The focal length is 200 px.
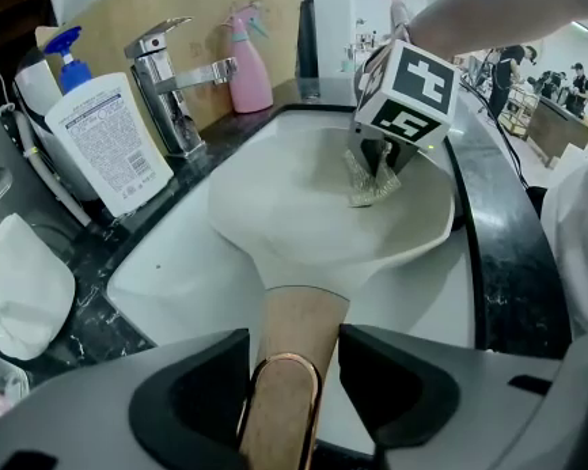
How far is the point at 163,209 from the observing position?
0.694ft

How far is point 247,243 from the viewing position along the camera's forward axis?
17.8cm

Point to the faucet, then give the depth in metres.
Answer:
[170, 78], 0.179 metres

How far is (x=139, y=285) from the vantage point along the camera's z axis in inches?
7.67

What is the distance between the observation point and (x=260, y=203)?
279 mm

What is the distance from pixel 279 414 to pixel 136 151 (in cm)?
25.6

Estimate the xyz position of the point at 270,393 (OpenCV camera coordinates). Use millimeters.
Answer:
(-10, 74, 82)

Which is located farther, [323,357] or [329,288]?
[329,288]

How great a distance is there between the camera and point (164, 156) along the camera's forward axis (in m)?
0.28

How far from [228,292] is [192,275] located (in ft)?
0.16

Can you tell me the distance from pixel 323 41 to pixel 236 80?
4.348ft

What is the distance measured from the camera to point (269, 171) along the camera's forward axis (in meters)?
0.30

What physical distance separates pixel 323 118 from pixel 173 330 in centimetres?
39.8

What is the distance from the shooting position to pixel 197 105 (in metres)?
0.32

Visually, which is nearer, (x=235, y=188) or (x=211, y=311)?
(x=211, y=311)

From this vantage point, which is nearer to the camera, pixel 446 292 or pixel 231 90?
pixel 446 292

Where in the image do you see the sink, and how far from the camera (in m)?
(170, 273), 0.194 m

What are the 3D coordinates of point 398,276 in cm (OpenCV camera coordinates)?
(7.8, 3.1, 14.4)

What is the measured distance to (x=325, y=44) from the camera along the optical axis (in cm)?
110.2
